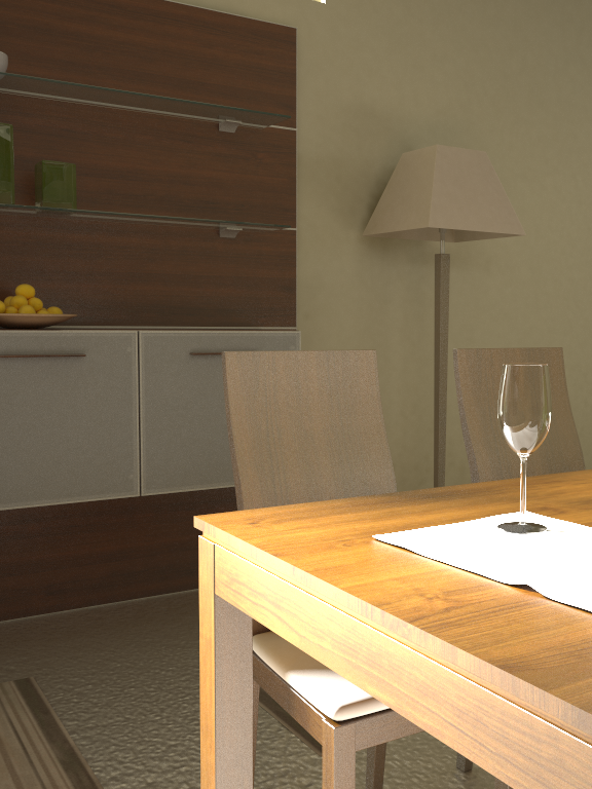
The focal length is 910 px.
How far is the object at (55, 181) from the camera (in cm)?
308.2
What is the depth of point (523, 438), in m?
1.235
